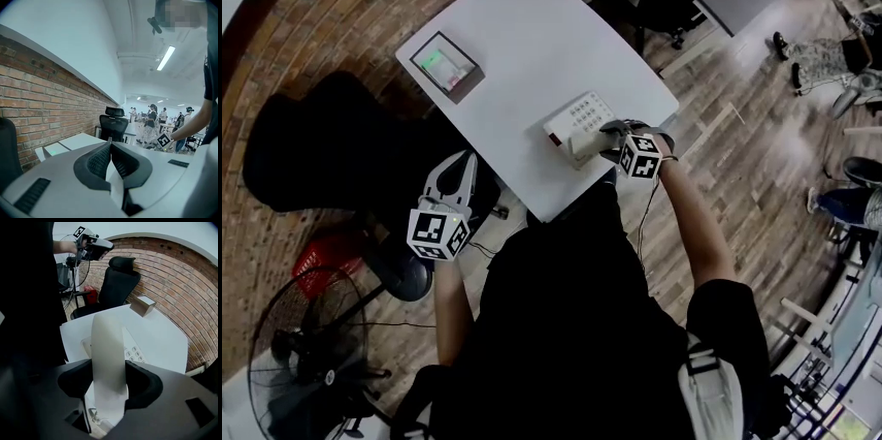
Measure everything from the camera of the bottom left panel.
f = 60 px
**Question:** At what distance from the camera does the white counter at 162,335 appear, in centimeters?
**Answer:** 34.4 cm.

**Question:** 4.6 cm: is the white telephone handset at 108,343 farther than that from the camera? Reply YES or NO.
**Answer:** YES.

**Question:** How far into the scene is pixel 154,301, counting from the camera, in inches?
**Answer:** 17.4 in.

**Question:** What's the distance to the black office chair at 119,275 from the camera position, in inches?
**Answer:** 23.8 in.

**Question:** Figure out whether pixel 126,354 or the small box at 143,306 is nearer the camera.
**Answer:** Pixel 126,354.

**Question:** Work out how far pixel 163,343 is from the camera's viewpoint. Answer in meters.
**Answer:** 0.300 m.

